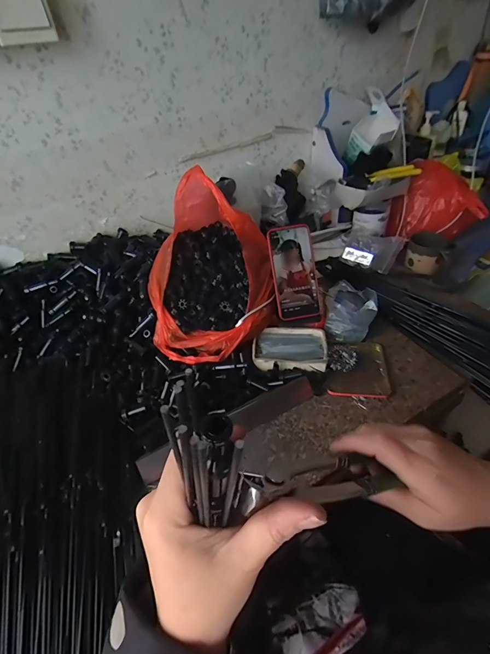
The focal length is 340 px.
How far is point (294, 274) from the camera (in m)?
0.600
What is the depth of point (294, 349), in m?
0.594
